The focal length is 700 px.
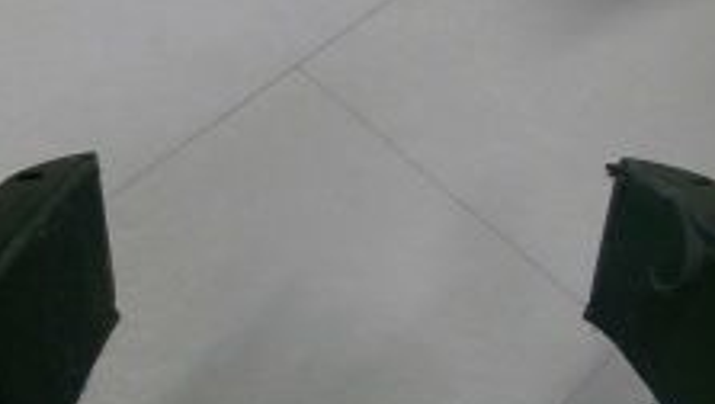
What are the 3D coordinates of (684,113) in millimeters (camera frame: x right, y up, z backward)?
(70, 19, -157)

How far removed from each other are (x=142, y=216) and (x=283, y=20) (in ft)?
0.200

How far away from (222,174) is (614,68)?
0.091 m

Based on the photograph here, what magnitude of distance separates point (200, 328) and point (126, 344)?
0.014 meters

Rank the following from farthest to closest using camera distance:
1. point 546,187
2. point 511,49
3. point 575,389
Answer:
point 511,49 > point 546,187 > point 575,389

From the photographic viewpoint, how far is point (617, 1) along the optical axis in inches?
6.89

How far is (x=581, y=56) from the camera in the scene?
0.166 metres

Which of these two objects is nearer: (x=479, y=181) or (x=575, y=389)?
(x=575, y=389)

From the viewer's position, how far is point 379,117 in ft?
0.511

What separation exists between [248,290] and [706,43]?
0.390ft

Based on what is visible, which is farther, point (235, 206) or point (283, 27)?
point (283, 27)

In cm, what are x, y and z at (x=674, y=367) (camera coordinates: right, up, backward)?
(4.1, -2.1, -9.1)

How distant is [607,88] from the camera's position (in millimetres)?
161

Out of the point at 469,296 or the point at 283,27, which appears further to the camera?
the point at 283,27

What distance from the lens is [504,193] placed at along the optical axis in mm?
145

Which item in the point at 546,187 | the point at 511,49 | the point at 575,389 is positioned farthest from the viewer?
the point at 511,49

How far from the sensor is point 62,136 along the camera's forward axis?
15.2 cm

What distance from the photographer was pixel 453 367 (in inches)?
4.91

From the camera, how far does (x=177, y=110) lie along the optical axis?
0.512ft

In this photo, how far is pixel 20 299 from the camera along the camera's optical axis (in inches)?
2.97

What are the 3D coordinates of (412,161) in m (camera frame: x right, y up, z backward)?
(0.011, 0.008, -0.149)

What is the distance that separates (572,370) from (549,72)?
0.231 ft

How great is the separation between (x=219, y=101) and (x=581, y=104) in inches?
3.14
